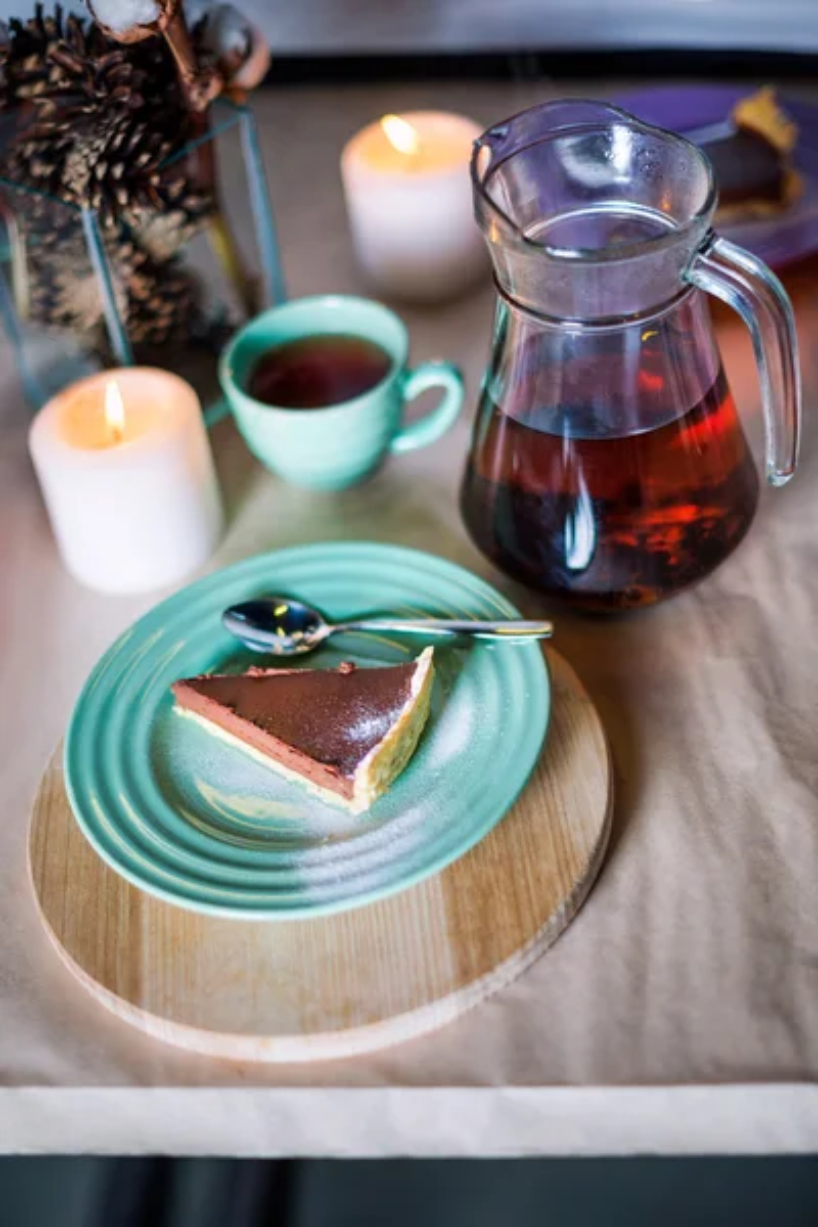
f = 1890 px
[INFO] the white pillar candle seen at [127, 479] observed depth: 33.6 inches.
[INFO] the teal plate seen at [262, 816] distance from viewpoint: 30.2 inches.
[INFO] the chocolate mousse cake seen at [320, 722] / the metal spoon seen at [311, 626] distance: 2.9 inches.
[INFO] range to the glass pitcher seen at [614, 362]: 30.3 inches.
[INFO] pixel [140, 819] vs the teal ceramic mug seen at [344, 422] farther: The teal ceramic mug seen at [344, 422].
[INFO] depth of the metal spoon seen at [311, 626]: 33.0 inches.
